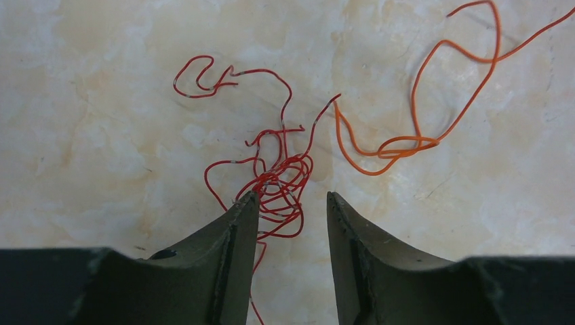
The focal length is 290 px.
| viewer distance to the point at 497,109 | 18.3 centimeters |
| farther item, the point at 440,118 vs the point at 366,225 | The point at 440,118 |
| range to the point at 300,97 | 18.9 centimeters |
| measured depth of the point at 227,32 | 18.7 centimeters |
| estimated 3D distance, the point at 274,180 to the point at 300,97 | 5.7 centimeters |
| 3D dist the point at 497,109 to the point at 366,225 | 14.3 centimeters |
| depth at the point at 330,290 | 20.0 centimeters |
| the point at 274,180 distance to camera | 19.5 centimeters |
